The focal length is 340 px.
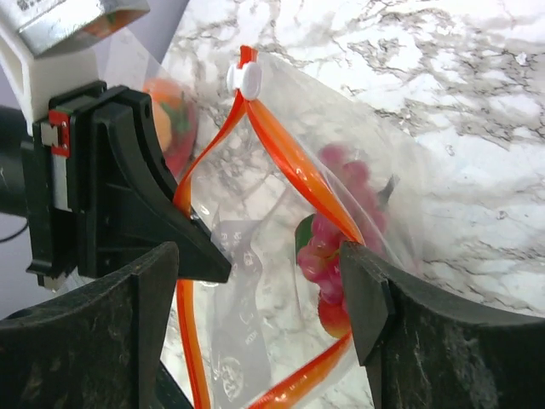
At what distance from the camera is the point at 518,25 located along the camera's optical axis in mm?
322

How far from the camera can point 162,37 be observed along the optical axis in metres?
0.68

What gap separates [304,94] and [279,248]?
0.689ft

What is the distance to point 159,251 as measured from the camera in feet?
0.42

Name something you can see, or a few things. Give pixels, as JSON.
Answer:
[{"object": "white slider", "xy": [248, 79]}]

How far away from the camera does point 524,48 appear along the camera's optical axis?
316mm

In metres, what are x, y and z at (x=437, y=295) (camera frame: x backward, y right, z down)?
(-0.085, 0.042, 0.023)

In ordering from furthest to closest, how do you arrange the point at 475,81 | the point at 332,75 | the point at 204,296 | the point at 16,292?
the point at 16,292 → the point at 204,296 → the point at 332,75 → the point at 475,81

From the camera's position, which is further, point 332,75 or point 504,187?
point 332,75

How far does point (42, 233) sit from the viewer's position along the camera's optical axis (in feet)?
0.53

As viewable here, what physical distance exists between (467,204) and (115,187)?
0.31 meters

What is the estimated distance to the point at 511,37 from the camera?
12.73 inches

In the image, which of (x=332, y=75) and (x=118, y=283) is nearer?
(x=118, y=283)

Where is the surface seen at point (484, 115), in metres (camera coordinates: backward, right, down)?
(-0.325, 0.206, -0.089)

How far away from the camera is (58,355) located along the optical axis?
64 millimetres

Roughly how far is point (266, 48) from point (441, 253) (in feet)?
1.25

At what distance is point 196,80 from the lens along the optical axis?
23.45 inches

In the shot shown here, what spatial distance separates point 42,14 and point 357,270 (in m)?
0.15
